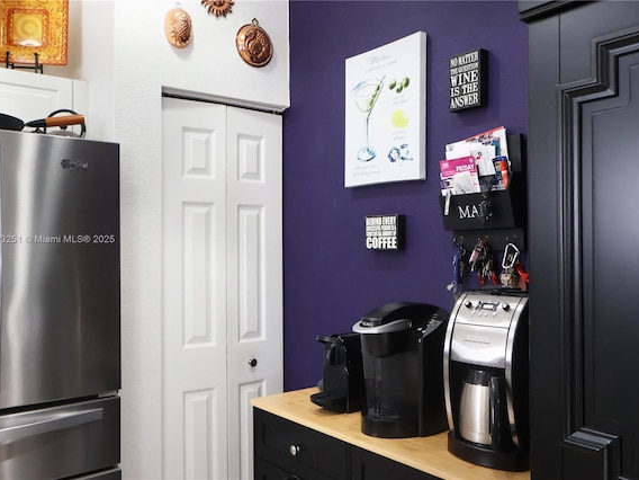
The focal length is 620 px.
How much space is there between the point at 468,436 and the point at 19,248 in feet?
5.21

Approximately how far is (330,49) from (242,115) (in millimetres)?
524

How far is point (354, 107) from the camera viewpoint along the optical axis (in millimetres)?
2615

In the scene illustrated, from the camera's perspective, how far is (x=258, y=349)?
3.00m

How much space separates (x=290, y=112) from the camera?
306cm

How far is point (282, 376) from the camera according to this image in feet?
10.1

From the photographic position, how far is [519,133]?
1.99 m

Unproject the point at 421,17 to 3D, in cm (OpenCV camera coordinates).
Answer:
(39, -85, 236)

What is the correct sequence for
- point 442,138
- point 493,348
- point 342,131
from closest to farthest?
1. point 493,348
2. point 442,138
3. point 342,131

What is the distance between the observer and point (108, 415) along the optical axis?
235 centimetres

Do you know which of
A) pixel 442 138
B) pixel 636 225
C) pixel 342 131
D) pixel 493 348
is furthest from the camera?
pixel 342 131

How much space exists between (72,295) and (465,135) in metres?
1.52

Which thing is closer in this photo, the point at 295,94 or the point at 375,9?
the point at 375,9

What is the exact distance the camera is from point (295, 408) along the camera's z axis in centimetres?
225

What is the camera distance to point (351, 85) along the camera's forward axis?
8.64 ft

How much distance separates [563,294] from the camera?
4.34 ft

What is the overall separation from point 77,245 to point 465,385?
1456 mm

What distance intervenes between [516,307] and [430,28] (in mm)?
1208

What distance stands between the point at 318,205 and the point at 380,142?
20.1 inches

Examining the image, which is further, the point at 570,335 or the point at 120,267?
the point at 120,267

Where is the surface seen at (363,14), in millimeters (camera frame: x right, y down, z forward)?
(189, -958, 2620)

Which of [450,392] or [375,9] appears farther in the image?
[375,9]

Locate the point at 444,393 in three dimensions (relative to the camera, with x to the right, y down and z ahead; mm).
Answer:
(367, 449, 1799)
